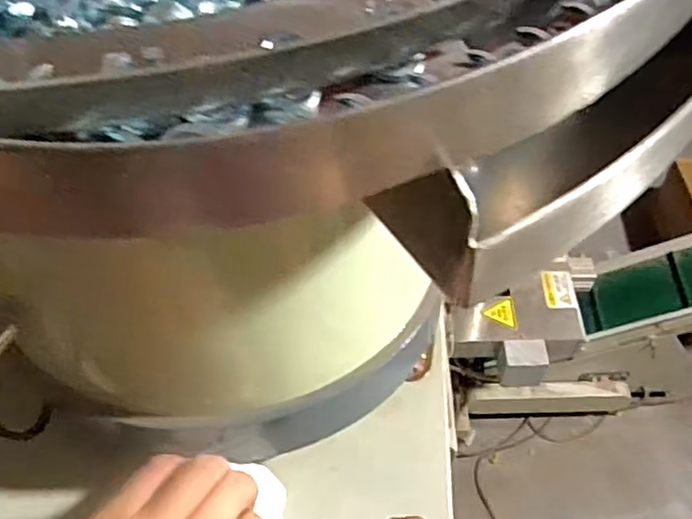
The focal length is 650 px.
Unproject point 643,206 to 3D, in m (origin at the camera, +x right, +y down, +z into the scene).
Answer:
(0.801, -0.135, 1.683)

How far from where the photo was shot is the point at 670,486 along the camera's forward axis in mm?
1306

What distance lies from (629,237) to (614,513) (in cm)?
76.2

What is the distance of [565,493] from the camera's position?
1.310 m

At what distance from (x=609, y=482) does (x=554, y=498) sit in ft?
0.450

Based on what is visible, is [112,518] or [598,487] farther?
[598,487]

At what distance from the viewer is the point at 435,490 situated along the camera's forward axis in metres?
0.418

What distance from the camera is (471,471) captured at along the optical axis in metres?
1.336

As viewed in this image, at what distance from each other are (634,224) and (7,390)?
1.640 meters

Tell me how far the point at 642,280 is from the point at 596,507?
0.498 m

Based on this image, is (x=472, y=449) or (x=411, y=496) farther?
(x=472, y=449)

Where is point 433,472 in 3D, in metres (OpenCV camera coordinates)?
(0.062, 0.148, 0.427)

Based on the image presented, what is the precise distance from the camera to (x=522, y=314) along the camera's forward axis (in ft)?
3.815

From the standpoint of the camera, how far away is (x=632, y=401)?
4.614 ft

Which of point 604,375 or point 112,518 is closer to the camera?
point 112,518

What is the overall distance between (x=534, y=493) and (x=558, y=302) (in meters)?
0.451

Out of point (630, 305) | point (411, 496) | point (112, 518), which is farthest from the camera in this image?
point (630, 305)

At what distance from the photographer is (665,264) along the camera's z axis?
1289 mm

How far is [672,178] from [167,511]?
1777 mm

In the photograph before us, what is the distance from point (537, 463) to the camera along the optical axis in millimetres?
1356

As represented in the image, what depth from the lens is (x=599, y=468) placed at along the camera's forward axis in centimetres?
134.9

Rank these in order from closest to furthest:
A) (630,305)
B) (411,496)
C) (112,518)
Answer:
(112,518) → (411,496) → (630,305)

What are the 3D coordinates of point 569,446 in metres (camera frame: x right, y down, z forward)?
(0.513, 0.429, 1.385)
